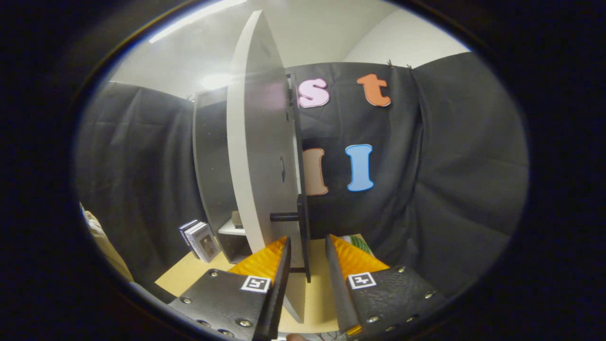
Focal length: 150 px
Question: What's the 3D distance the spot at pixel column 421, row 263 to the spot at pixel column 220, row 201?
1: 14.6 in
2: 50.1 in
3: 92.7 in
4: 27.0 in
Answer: 2

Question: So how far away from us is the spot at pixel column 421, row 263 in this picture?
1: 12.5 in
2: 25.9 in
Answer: 2

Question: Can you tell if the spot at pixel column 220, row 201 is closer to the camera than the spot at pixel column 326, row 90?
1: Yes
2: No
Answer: 1

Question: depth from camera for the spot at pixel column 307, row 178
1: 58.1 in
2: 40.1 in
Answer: 2

